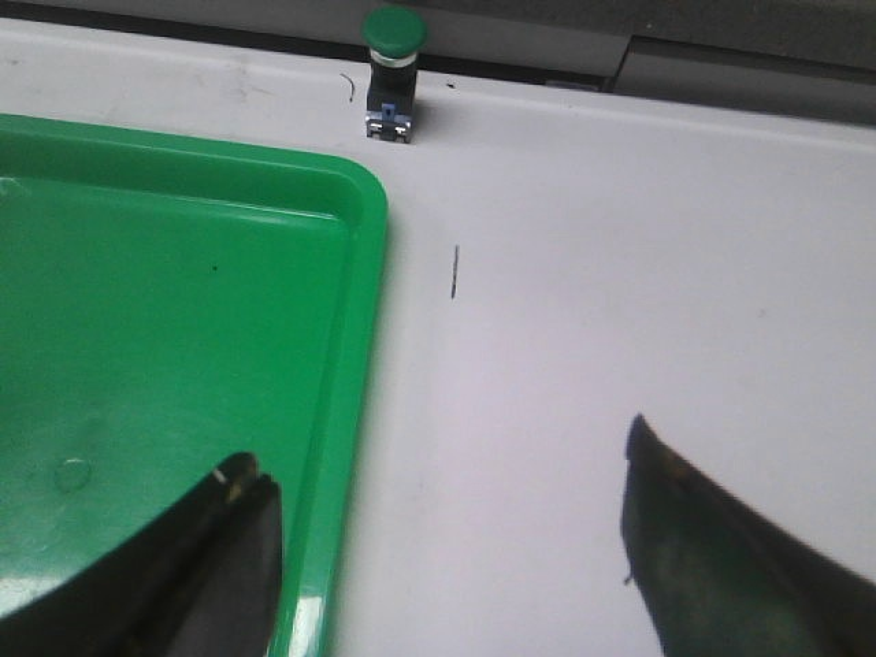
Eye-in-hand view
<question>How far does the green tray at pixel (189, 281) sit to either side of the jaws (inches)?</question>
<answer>5.6 in to the left.</answer>
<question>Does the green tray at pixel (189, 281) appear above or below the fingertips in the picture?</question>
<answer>In the picture, the green tray at pixel (189, 281) is above the fingertips.</answer>
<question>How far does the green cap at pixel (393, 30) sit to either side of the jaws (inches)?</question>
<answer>1.1 in to the left.</answer>
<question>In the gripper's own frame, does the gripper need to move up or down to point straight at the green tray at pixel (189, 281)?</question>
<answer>Move the gripper down.</answer>
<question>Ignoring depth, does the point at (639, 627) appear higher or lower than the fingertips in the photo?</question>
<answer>In the photo, the point at (639, 627) appears lower than the fingertips.</answer>
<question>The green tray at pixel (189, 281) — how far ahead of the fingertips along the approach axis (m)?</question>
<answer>Still 0.262 m.</answer>
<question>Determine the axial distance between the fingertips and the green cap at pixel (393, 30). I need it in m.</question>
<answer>0.323 m along the approach axis.</answer>
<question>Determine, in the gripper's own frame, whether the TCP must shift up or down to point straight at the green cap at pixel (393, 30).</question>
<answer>Move the gripper up.</answer>
